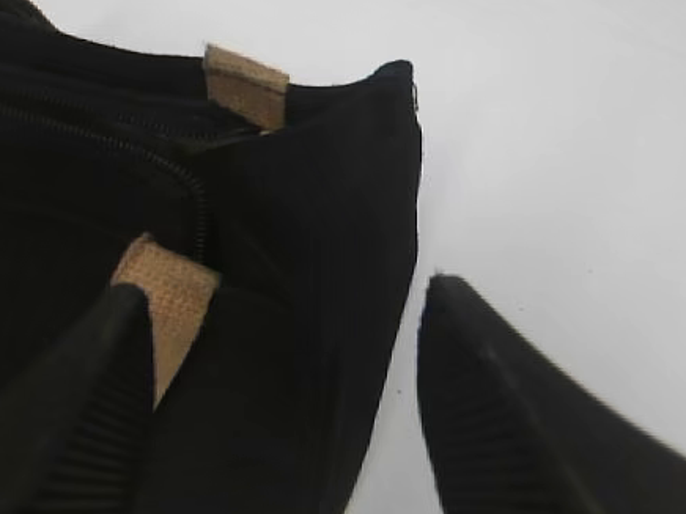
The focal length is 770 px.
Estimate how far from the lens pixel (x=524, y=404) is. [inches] About 3 inches from the camera.
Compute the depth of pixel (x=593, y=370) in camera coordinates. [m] The camera is 0.35 meters from pixel (x=593, y=370).
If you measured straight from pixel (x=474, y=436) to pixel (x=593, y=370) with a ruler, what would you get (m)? Roughly 0.27 meters in a straight line.
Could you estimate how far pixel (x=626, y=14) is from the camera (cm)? Pixel (x=626, y=14) sits about 47 centimeters away.
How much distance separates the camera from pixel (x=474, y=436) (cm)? 10 centimeters, roughly.
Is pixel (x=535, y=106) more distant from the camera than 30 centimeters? Yes
